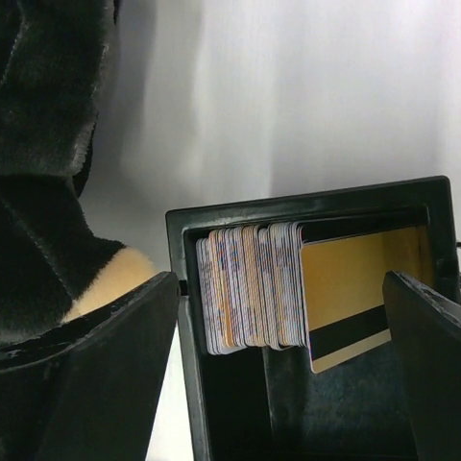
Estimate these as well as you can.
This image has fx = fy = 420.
Query: How far away does the gold striped card at [355, 298] sit from the point where this was shot?
A: 188 mm
B: 291 mm
C: 78 mm
D: 121 mm
Result: A
Query: Is the black box at [311, 197] left or right of the robot hand?
A: left
B: right
Result: B
Query: Verify: TCP axis passes within 30 mm of the gold striped card at [355, 298].
A: No
B: Yes
Result: A
Query: Distance of the black box at [311, 197] from the lens?
A: 112 mm
B: 173 mm
C: 268 mm
Result: B
Query: Robot, how far forward along the tool axis is the credit cards at [249, 288] from your fingertips?
Result: 15 mm
Query: How far must the arm move sideways so the gripper is aligned with the credit cards at [249, 288]?
Result: 14 mm left
